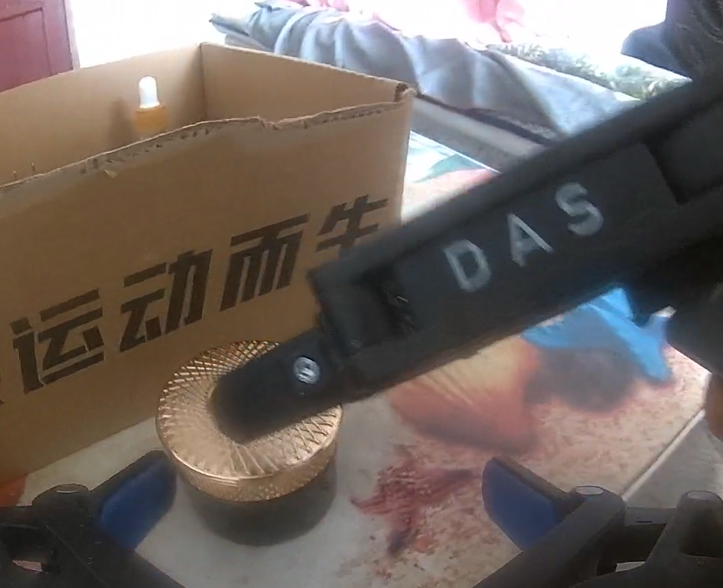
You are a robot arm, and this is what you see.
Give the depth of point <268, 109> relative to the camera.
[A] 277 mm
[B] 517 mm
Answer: A
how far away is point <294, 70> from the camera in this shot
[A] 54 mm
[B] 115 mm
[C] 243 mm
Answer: C
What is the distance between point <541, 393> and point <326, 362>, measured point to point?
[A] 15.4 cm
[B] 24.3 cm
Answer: A
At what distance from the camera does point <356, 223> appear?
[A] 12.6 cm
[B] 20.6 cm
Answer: B
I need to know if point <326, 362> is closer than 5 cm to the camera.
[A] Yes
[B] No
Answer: B
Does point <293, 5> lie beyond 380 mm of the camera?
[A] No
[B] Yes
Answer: B
